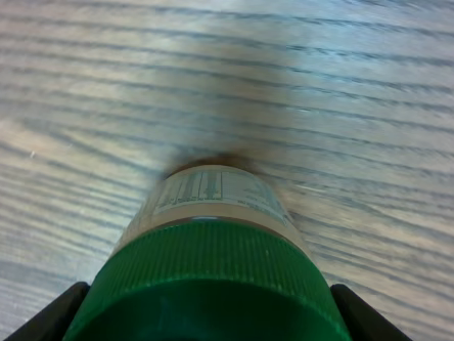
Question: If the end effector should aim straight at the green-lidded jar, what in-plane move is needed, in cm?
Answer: To line the gripper up with the green-lidded jar, it should move 0.1 centimeters to the left and 2.7 centimeters up.

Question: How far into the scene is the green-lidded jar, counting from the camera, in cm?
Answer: The green-lidded jar appears at a camera distance of 6.0 centimeters.

